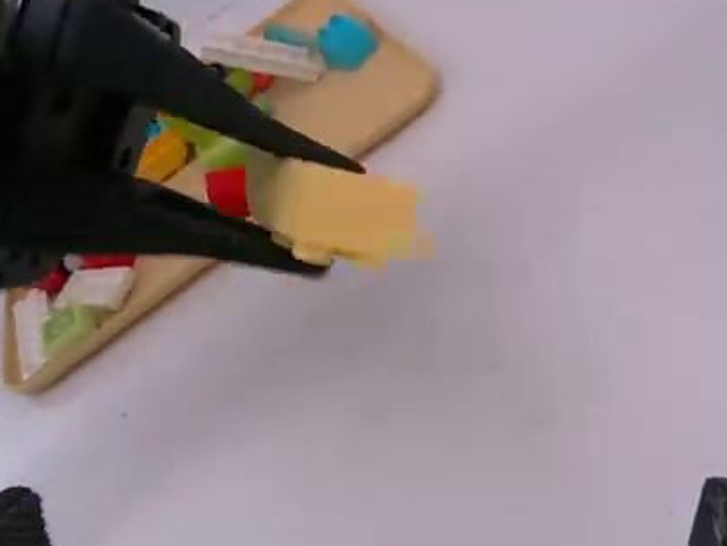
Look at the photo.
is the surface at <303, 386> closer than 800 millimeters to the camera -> Yes.
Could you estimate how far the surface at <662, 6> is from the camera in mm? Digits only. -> 424
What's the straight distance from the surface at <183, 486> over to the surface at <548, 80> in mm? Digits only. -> 320
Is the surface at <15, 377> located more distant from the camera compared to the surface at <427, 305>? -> Yes.
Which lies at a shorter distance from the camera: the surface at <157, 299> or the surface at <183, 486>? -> surface at <183, 486>
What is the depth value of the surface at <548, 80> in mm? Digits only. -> 432
